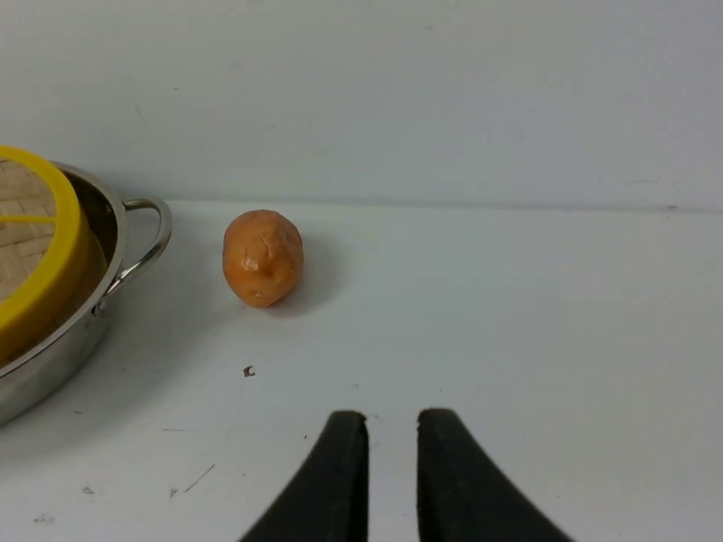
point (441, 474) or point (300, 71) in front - point (441, 474)
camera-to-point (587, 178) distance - 59.0 centimetres
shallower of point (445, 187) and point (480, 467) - point (480, 467)
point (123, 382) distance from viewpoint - 49.1 centimetres
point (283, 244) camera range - 51.3 centimetres
